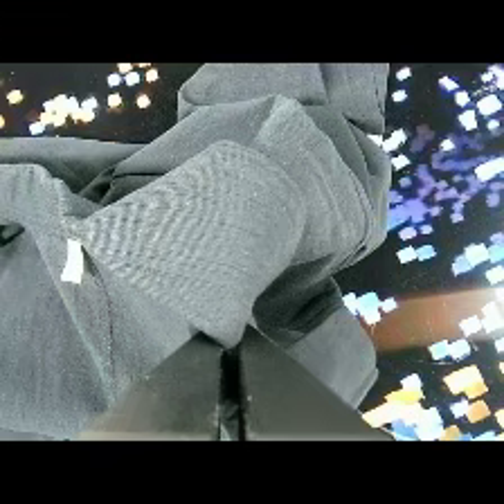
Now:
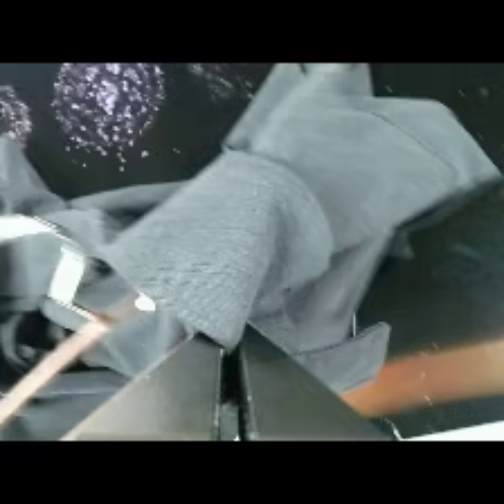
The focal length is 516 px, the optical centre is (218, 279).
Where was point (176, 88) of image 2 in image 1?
out of view
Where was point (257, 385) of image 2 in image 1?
on the gripper
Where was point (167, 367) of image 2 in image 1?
on the gripper
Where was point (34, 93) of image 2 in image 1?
out of view
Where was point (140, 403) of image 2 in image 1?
on the gripper
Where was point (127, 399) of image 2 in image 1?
on the gripper
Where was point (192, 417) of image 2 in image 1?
on the gripper
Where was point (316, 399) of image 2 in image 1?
on the gripper
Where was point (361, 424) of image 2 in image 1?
on the gripper
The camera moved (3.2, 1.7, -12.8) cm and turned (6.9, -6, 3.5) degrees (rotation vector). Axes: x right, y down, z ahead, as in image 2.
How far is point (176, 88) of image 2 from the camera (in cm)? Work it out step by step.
Same point in image 1: out of view, so can't triangulate
Depth by eye ≈ 54.4 cm
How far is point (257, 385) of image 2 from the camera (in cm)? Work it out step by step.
Same point in image 1: it moves with the camera, so can't triangulate
Depth by eye ≈ 11.9 cm
